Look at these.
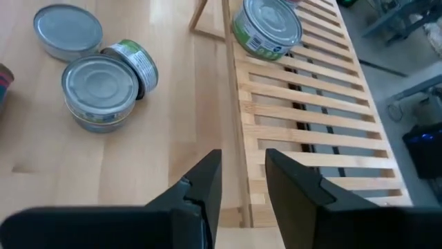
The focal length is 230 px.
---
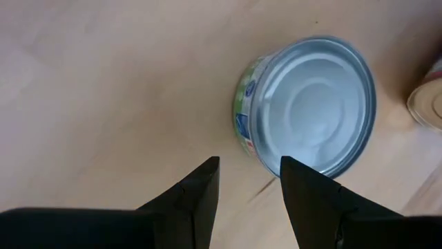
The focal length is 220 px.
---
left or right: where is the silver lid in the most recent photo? right
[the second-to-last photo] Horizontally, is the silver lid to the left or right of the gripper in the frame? left
